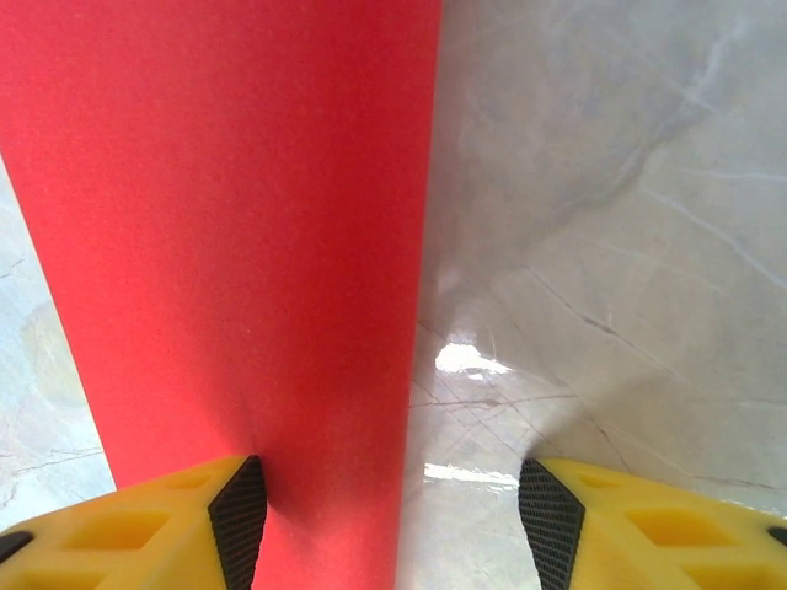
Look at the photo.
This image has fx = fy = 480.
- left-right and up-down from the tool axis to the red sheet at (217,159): 3.0 cm to the left, 5.8 cm up
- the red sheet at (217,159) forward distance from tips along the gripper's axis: 1.4 cm
